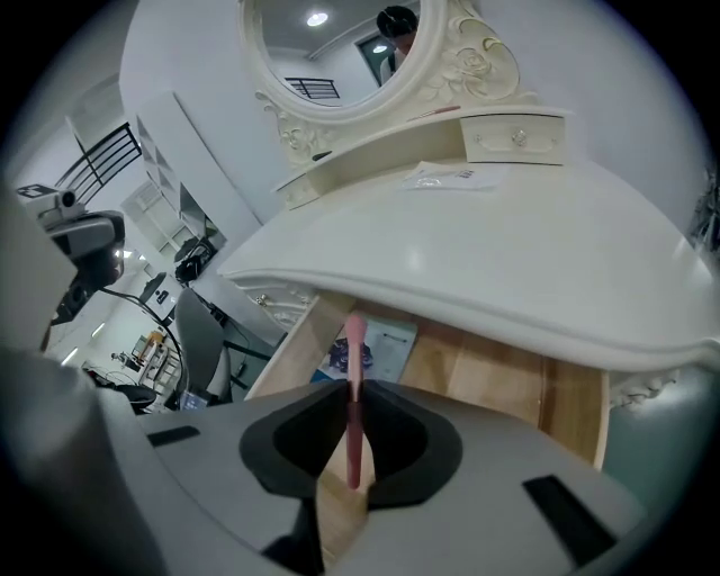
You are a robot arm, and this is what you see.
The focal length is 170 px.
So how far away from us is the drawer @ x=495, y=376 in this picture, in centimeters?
14.5

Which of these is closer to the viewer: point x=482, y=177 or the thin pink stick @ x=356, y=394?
thin pink stick @ x=356, y=394

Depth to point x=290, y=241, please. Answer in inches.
10.4

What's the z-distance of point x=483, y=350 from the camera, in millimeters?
167

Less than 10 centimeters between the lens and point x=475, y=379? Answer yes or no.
no

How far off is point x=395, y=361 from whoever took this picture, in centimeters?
20.3

